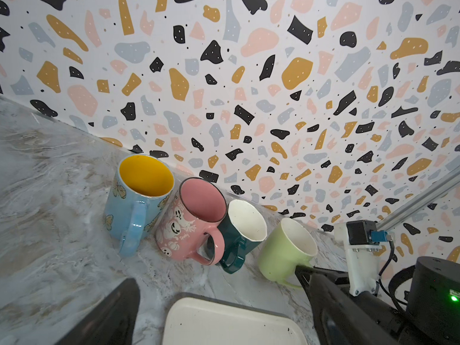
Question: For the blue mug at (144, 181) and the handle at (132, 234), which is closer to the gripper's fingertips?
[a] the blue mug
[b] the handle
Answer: b

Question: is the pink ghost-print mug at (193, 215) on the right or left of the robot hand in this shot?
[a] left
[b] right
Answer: a

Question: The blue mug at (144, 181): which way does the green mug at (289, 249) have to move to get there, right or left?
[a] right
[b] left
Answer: b

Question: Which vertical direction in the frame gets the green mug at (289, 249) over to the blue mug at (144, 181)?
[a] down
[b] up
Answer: b

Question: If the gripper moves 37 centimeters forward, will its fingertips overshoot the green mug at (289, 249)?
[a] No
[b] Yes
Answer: b

